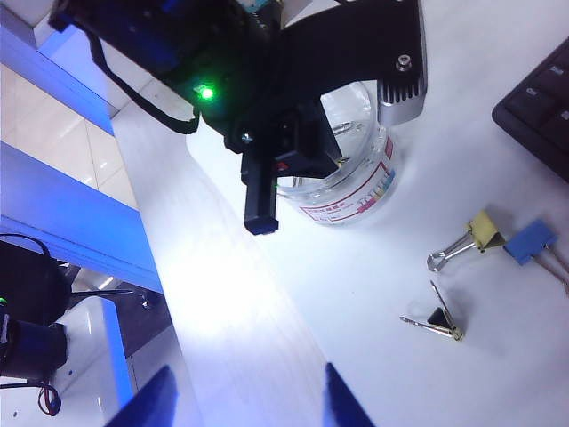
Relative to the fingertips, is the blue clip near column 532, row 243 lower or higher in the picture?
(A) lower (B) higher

B

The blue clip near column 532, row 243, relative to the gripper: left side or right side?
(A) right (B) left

A

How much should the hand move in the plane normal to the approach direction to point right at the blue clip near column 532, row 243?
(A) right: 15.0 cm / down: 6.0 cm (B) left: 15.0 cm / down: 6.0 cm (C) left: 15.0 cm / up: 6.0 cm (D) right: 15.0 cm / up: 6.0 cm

A

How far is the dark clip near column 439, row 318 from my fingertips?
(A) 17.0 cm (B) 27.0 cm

A

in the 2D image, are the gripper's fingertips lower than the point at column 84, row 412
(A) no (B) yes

A

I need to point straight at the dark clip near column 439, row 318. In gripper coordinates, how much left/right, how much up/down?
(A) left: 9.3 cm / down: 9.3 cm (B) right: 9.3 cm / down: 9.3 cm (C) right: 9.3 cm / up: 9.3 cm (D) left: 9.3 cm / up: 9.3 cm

B

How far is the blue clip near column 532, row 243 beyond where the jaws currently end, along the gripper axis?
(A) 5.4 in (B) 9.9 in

A

